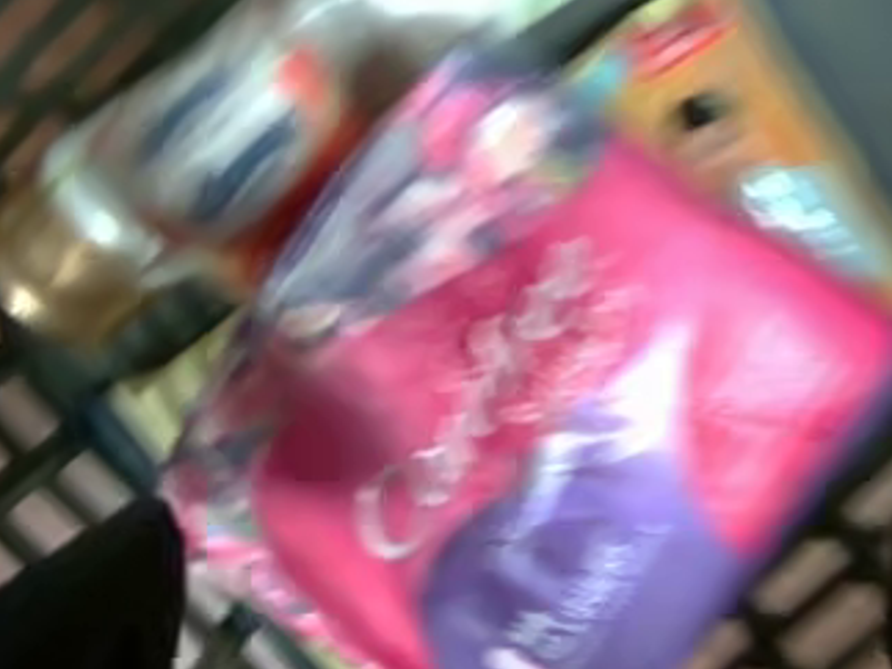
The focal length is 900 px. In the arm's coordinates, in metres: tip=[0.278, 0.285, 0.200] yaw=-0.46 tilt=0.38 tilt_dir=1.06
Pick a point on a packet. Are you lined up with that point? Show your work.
Packet: at (537, 407)
Where the gripper would land: (506, 367)
Offset right in the image ≈ 0.006 m
Offset up in the image ≈ -0.008 m
Image right, in the arm's axes = (cos(yaw), sin(yaw)) = (cos(-0.46), sin(-0.46)) = (0.896, -0.444)
Image up, in the arm's axes = (-sin(yaw), cos(yaw)) = (0.444, 0.896)
Move = offset right × image right + offset up × image up = 0.006 × (0.896, -0.444) + (-0.008) × (0.444, 0.896) = (0.002, -0.010) m
Goal = tip + move = (0.278, 0.285) + (0.002, -0.010) = (0.280, 0.275) m
Length of the move = √(0.002² + (-0.010)²) = 0.010 m
Lined up (within 0.02 m)? 0.010 < 0.02, so yes
